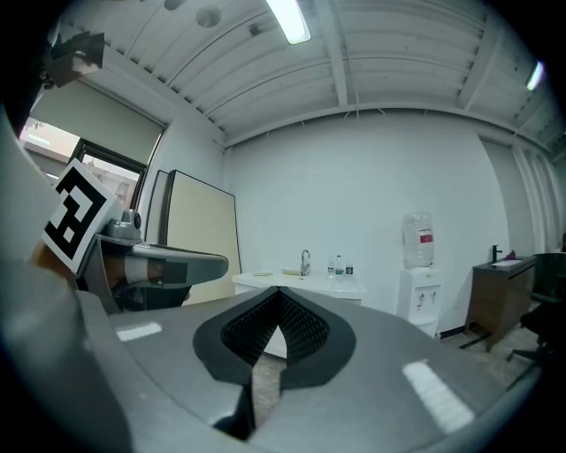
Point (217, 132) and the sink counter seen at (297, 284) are 248 cm apart.
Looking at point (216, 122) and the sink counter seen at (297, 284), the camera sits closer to the sink counter seen at (297, 284).
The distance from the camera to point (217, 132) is 183 cm.
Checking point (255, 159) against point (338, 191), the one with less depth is point (338, 191).
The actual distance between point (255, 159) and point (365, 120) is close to 164 cm.
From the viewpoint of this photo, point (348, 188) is 129 cm away.
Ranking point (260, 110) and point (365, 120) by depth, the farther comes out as point (260, 110).
